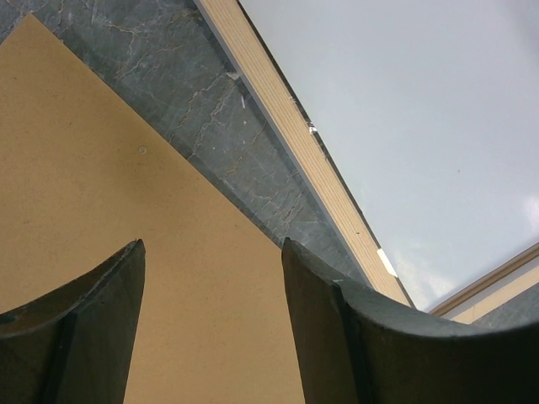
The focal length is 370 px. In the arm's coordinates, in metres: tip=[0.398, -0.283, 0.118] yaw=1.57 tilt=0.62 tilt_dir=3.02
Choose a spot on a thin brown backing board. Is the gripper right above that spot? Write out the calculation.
Thin brown backing board: pixel (57, 181)
Going straight down, the gripper lands at: (202, 195)
Gap right in the image ≈ -0.087 m
Gap up in the image ≈ 0.013 m
Image right, in the arm's axes = (cos(yaw), sin(yaw)) = (cos(1.57), sin(1.57)) = (0.001, 1.000)
Image up, in the arm's axes = (-sin(yaw), cos(yaw)) = (-1.000, 0.001)
Move = gap right × image right + gap up × image up = -0.087 × (0.001, 1.000) + 0.013 × (-1.000, 0.001) = (-0.013, -0.087) m
Goal = tip + move = (0.398, -0.283) + (-0.013, -0.087) = (0.385, -0.370) m
Length of the move = √((-0.013)² + (-0.087)²) = 0.088 m
Lined up (within 0.02 m)? 0.088 ≥ 0.02, so no
